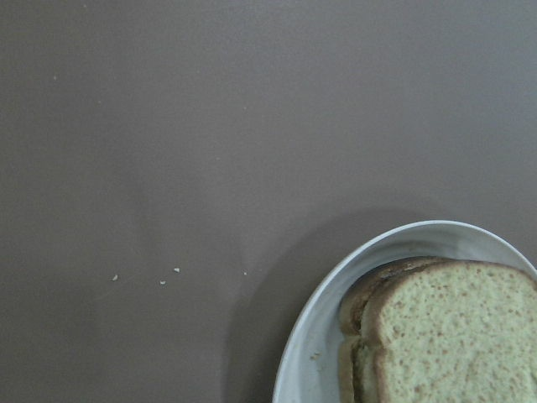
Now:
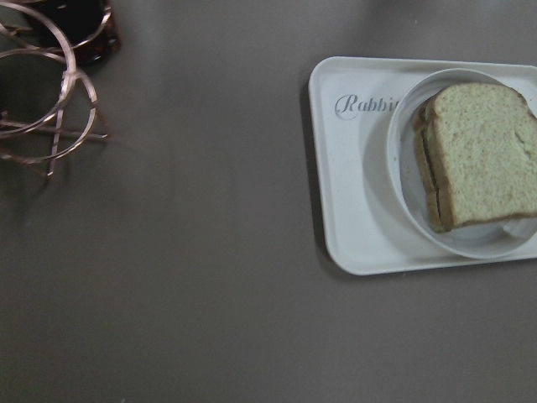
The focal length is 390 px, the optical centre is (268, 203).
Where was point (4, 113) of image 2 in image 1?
out of view
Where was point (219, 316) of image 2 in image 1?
out of view
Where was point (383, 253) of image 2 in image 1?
out of view
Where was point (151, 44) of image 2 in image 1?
out of view
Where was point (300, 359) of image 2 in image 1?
out of view
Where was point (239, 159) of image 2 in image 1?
out of view
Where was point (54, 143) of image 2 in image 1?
out of view
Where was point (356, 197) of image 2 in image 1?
out of view
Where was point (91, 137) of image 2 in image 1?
out of view
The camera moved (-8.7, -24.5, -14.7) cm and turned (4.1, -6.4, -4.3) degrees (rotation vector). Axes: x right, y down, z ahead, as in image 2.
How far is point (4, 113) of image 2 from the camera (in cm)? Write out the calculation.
Match in image 1: out of view, so can't triangulate
Estimated depth ≈ 32.4 cm
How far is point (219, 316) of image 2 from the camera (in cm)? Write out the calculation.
Match in image 1: out of view, so can't triangulate
Estimated depth ≈ 34.5 cm
